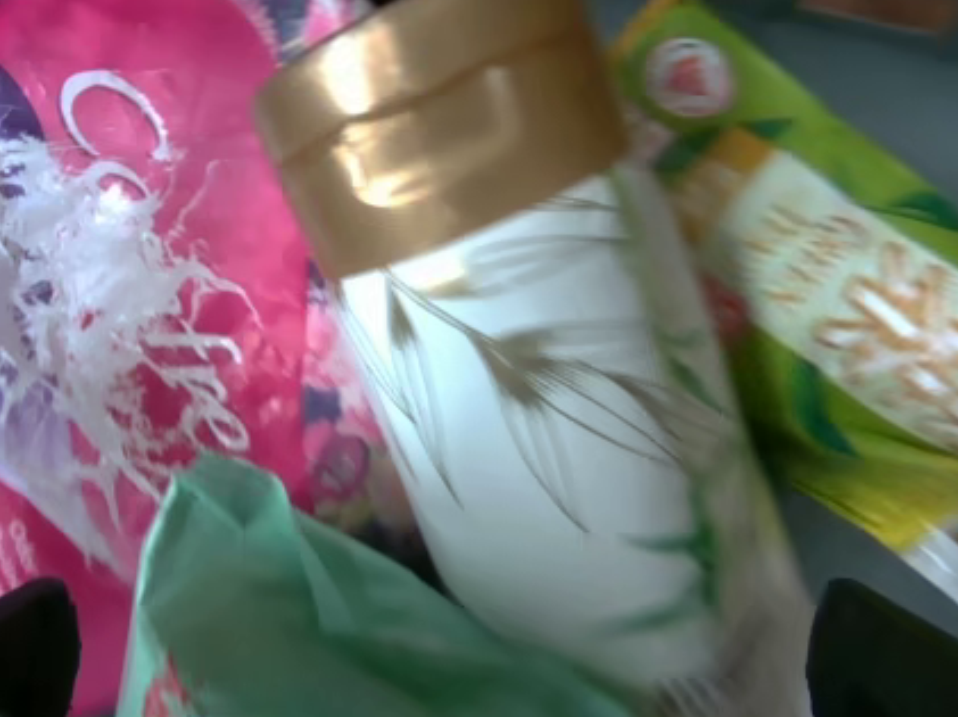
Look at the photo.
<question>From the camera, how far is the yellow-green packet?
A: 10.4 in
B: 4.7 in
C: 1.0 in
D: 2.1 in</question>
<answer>B</answer>
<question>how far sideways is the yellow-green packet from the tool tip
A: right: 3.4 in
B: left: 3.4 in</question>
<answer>A</answer>
